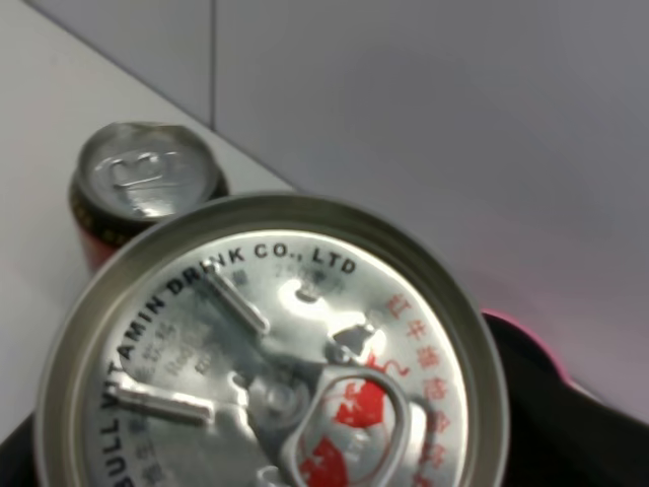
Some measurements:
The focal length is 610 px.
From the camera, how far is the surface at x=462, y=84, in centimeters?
26.9
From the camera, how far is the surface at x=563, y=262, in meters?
0.295
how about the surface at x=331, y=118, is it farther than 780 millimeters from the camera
No.
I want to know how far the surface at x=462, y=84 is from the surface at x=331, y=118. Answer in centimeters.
9.1
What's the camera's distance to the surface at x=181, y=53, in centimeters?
39.8
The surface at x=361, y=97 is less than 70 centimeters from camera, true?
Yes.
